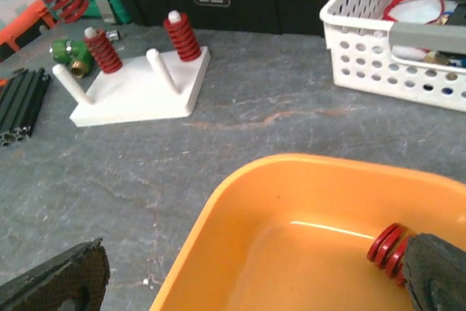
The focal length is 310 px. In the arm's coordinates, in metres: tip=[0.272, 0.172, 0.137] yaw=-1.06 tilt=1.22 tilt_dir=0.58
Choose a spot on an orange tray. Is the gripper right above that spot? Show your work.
Orange tray: at (254, 196)
Going straight down, the gripper lands: below the image
Gap right in the image ≈ -0.013 m
Gap up in the image ≈ 0.076 m
Image right, in the arm's axes = (cos(yaw), sin(yaw)) = (cos(-1.06), sin(-1.06)) = (0.489, -0.872)
Image up, in the arm's axes = (-sin(yaw), cos(yaw)) = (0.872, 0.489)
Move = gap right · image right + gap up · image up = -0.013 · (0.489, -0.872) + 0.076 · (0.872, 0.489) = (0.060, 0.048) m
New position = tip + move = (0.272, 0.172) + (0.060, 0.048) = (0.332, 0.220) m
Distance to move = √(0.060² + 0.048²) = 0.077 m
Lined up (within 0.02 m)? 0.077 ≥ 0.02, so no
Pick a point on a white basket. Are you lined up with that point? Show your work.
White basket: at (416, 35)
Going straight down, the gripper lands: below the image
Gap right in the image ≈ 0.113 m
Gap up in the image ≈ 0.167 m
Image right, in the arm's axes = (cos(yaw), sin(yaw)) = (cos(-1.06), sin(-1.06)) = (0.489, -0.872)
Image up, in the arm's axes = (-sin(yaw), cos(yaw)) = (0.872, 0.489)
Move = gap right · image right + gap up · image up = 0.113 · (0.489, -0.872) + 0.167 · (0.872, 0.489) = (0.201, -0.017) m
New position = tip + move = (0.272, 0.172) + (0.201, -0.017) = (0.473, 0.155) m
Distance to move = √(0.201² + (-0.017)²) = 0.202 m
Lined up (within 0.02 m)? 0.202 ≥ 0.02, so no
